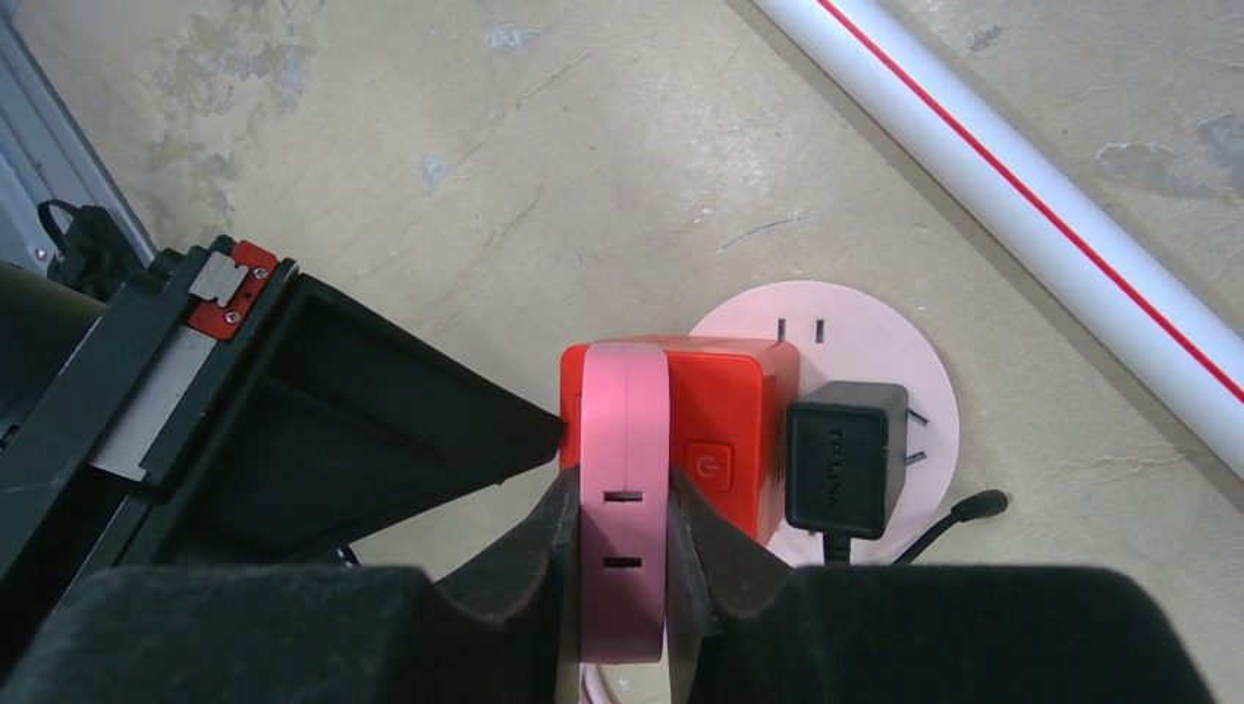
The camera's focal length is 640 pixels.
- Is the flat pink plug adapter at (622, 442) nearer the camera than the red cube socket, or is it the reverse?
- The flat pink plug adapter is nearer the lens.
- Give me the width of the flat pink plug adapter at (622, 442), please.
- Just about 1.6 cm.
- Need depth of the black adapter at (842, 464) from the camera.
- It's 16.2 cm away.
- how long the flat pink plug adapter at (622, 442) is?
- 6.0 cm, roughly.
